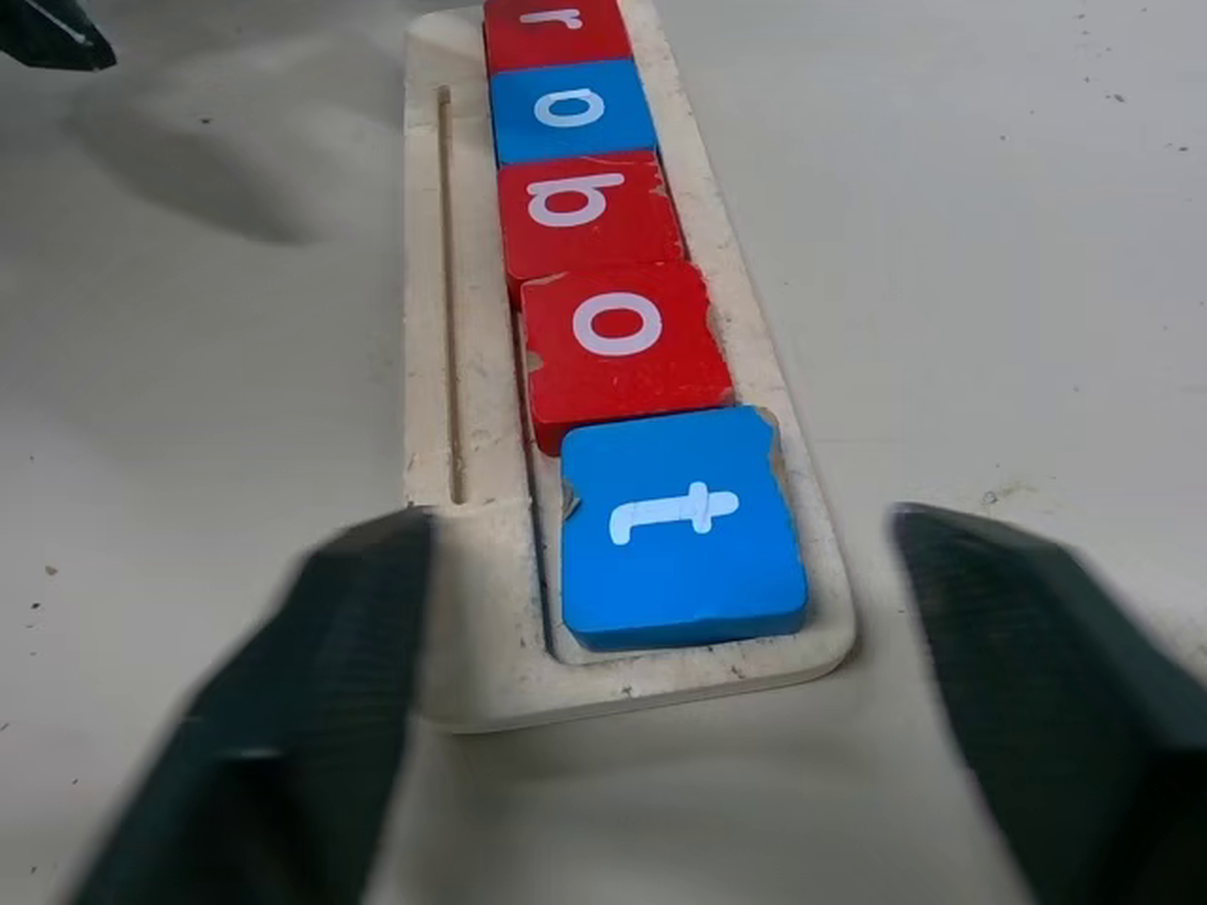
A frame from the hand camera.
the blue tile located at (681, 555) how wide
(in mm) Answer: 30 millimeters
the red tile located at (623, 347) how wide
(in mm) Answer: 29 millimeters
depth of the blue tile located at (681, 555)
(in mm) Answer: 95 millimeters
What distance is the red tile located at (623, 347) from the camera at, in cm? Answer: 11.5 centimeters
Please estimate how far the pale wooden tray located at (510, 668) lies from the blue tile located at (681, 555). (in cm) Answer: 2.7 centimeters
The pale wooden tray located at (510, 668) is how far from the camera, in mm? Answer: 96 millimeters
